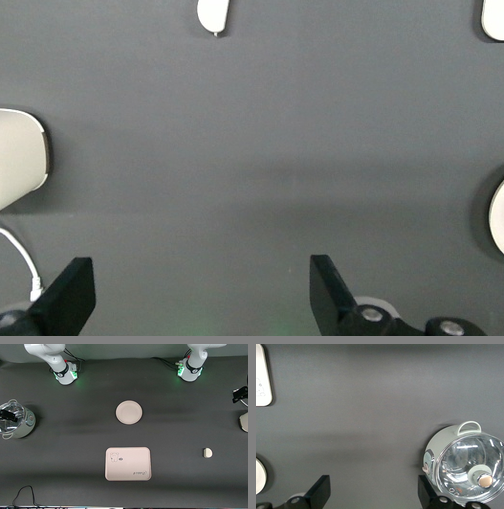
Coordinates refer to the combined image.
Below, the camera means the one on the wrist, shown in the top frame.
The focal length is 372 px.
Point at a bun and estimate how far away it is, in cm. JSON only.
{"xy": [212, 8], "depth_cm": 52.8}
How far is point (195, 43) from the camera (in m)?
0.568
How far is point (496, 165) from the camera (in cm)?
59.5
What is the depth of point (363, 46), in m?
0.561
